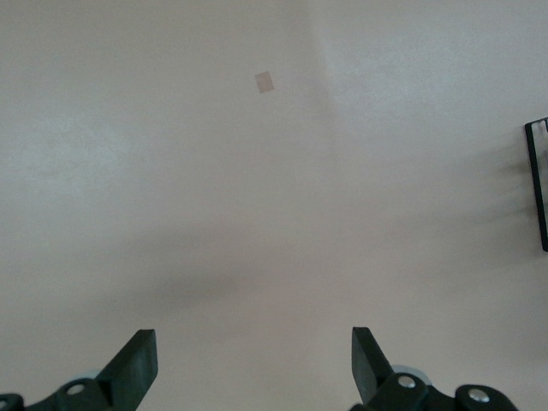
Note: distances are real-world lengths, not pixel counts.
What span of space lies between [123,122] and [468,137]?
56.0cm

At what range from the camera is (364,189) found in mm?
551

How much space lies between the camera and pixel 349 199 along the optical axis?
0.553m

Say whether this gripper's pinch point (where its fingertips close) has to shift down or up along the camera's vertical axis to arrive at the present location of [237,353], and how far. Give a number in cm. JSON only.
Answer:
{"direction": "down", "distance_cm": 20.0}

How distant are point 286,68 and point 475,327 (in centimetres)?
55.8

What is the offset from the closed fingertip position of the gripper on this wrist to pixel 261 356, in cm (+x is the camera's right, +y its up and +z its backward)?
(-1.7, -20.6, -43.9)

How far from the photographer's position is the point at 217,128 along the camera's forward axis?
53.4 cm

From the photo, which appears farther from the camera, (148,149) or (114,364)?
(148,149)

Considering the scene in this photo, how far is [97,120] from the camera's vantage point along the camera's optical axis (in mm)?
532

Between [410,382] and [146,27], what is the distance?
1.901ft

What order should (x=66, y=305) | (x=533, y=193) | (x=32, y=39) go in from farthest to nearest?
(x=66, y=305), (x=533, y=193), (x=32, y=39)

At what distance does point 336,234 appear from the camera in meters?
0.564

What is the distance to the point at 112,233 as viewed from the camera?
0.564 m

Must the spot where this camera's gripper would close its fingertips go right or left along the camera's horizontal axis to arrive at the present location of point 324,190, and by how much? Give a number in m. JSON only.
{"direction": "right", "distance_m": 0.089}

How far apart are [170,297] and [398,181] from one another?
0.439m

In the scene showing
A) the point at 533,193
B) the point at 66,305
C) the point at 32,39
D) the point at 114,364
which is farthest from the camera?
the point at 66,305

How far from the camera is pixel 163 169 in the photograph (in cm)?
54.5

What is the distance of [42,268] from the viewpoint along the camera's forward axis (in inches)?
22.64

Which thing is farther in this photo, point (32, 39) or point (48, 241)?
point (48, 241)

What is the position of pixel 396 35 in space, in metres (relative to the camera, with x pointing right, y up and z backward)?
(0.186, 0.269, -0.510)

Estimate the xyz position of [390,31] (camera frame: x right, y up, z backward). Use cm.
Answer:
(17.5, 27.5, -50.9)

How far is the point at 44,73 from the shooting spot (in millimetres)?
520

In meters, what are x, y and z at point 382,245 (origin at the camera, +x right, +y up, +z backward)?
(0.181, -0.062, -0.567)

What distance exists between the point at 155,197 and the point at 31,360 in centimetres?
38.9

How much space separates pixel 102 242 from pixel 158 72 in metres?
0.300

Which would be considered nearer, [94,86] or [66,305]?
[94,86]

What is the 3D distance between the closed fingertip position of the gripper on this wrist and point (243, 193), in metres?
0.400
